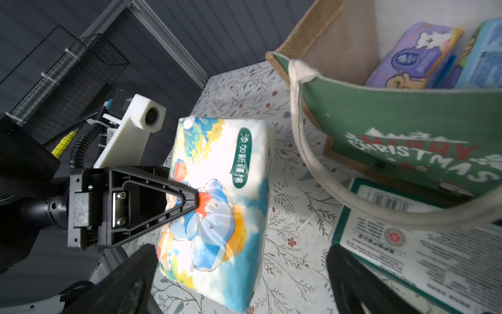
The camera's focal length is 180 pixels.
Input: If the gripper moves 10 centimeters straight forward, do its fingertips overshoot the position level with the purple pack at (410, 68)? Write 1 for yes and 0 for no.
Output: 0
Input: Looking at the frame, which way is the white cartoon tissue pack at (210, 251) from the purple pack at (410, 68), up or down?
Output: down
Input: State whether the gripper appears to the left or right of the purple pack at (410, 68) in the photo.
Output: left
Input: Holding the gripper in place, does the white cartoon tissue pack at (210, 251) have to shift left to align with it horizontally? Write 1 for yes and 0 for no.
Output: 0
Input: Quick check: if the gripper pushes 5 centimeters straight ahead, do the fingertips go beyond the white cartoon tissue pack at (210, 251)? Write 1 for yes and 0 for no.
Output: 1
